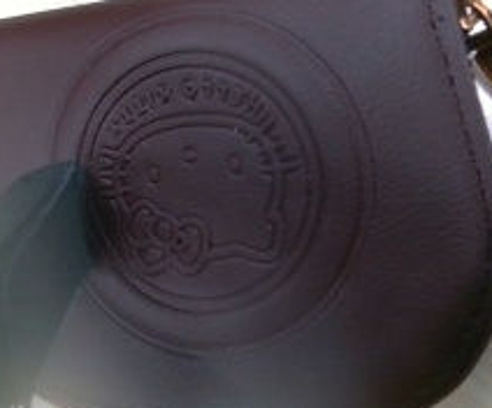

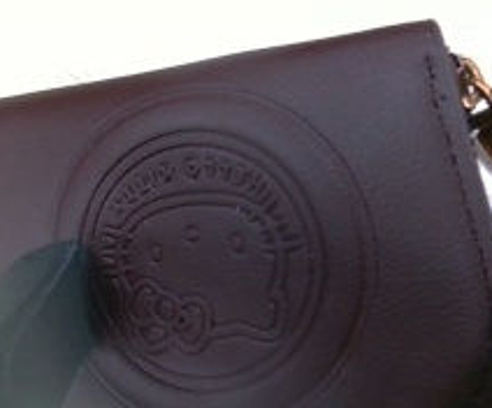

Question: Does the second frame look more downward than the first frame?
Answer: no

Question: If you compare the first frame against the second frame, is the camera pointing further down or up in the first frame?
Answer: down

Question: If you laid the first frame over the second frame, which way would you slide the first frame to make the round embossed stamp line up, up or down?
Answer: down

